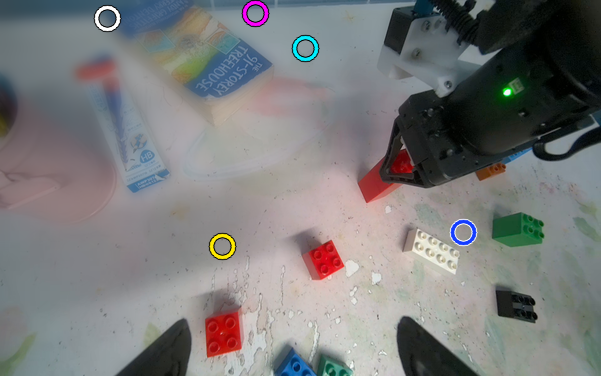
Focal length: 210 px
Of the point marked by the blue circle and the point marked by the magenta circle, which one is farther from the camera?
point marked by the magenta circle
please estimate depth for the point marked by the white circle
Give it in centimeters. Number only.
28.4
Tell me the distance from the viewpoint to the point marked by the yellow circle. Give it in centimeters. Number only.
26.0
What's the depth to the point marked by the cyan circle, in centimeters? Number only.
37.5
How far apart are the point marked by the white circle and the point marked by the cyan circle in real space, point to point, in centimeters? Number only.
28.7
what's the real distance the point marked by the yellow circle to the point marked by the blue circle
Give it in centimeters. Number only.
34.4
